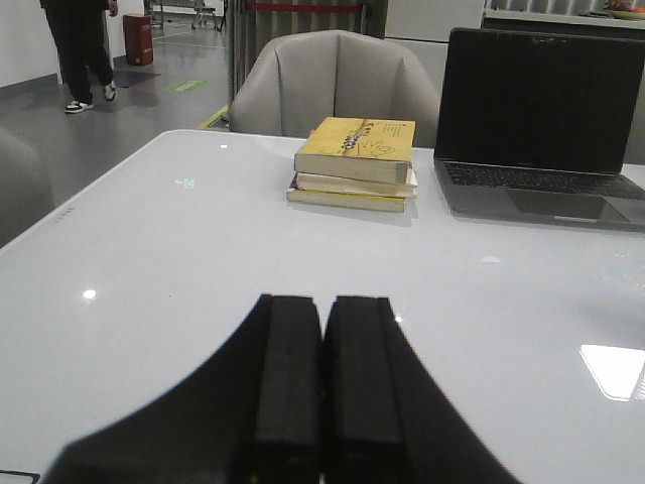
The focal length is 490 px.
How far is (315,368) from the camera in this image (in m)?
0.086

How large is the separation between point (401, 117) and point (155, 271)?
2.584ft

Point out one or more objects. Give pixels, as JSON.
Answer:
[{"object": "person", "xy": [79, 49]}]

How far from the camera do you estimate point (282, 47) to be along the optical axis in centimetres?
114.4

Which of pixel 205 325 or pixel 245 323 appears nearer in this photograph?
pixel 245 323

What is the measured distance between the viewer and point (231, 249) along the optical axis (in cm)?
52.1

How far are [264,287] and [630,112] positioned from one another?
66.8 centimetres

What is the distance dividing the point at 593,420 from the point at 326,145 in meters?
0.440

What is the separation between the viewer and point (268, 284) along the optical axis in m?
0.464

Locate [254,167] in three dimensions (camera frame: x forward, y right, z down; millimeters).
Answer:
(755, -105, -79)

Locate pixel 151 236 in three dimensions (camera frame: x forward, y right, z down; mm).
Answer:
(537, -186, 18)

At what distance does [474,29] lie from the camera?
76.9 cm

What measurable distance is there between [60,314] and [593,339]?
443 mm

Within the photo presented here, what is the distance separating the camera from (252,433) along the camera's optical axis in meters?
0.069

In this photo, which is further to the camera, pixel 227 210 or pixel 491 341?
pixel 227 210

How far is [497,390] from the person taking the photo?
1.178ft

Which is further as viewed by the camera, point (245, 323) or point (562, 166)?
point (562, 166)

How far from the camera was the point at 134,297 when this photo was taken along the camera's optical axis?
0.432 meters
